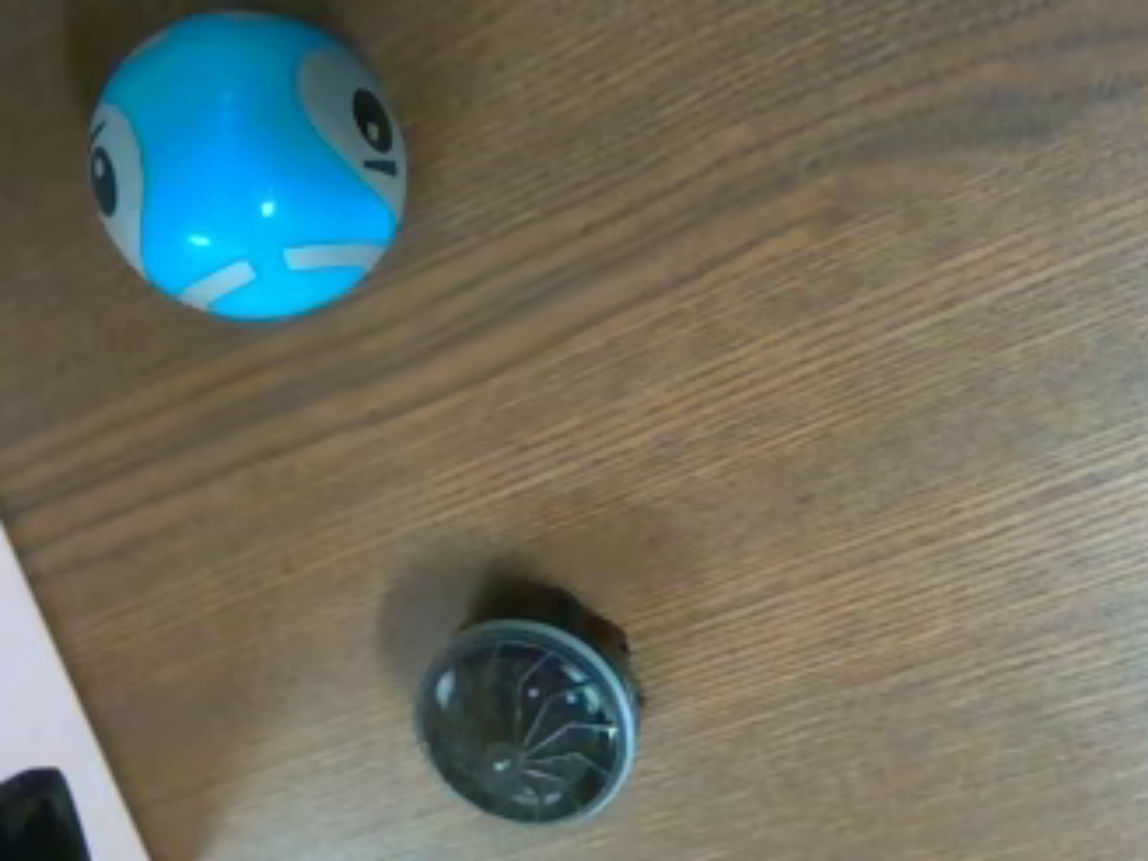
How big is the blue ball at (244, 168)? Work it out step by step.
Physical size ≈ 5.8 cm
Edge pixels: (92, 168), (404, 168)
Size in pixels = 404 - 92 = 312 px
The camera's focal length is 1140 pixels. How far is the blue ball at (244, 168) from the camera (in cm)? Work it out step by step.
Distance from the camera = focal length * physical size / size in pixels = 1140 * 5.8 / 312 = 21.2 cm
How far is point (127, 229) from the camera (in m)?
0.214
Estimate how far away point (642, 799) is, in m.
0.287
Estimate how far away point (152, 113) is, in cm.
20.7
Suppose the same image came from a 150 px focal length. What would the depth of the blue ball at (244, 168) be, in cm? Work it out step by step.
Distance from the camera = focal length * physical size / size in pixels = 150 * 5.8 / 312 = 2.8 cm
